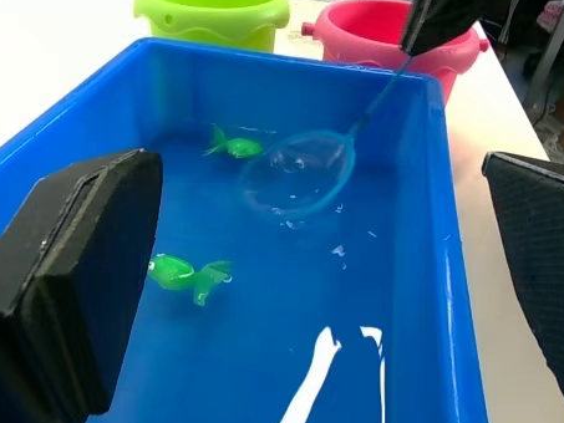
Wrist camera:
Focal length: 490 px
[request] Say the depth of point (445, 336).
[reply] approx. 5.8 inches
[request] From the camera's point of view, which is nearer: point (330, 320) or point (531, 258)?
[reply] point (531, 258)
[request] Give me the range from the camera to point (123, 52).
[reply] approx. 11.6 inches
